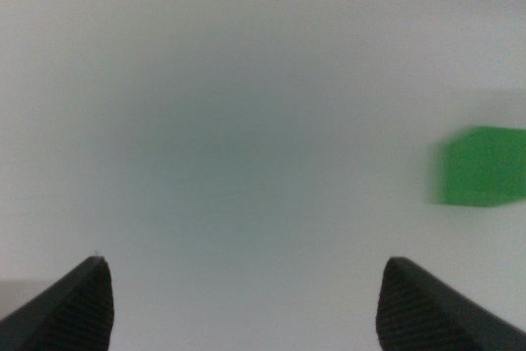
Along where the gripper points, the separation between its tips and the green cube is 7.8 inches.
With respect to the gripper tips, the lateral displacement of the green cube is 7.1 inches to the right.
